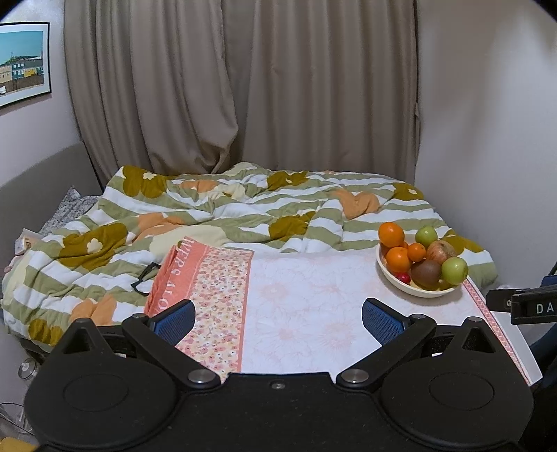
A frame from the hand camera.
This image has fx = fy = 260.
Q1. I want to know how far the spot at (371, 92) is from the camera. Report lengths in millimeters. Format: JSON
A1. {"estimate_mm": 1315}

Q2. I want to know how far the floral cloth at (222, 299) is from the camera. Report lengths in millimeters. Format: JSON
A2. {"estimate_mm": 464}

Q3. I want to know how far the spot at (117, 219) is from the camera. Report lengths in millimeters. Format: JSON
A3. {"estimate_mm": 1006}

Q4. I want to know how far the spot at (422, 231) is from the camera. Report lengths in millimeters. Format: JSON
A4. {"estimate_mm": 513}

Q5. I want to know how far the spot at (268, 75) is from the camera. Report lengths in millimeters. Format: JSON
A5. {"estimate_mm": 1256}

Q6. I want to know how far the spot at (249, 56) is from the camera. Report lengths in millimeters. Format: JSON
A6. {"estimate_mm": 1170}

